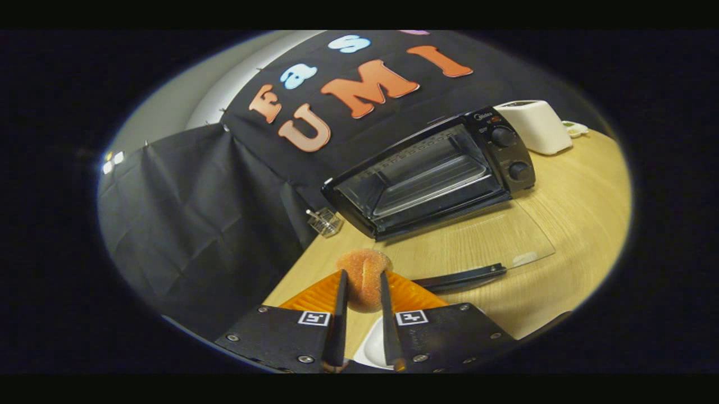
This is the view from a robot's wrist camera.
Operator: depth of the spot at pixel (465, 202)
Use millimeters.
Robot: Somewhere near 283 mm.
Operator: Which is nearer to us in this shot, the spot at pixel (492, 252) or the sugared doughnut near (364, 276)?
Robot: The sugared doughnut near (364, 276), I think.
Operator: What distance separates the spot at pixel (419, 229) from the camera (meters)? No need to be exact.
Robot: Depth: 0.33 m.
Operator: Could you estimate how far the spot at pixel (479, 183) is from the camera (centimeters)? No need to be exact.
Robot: About 26 cm.
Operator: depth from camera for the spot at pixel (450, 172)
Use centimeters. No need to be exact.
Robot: It's about 36 cm away.
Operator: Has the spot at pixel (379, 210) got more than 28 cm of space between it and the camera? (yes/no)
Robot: Yes.
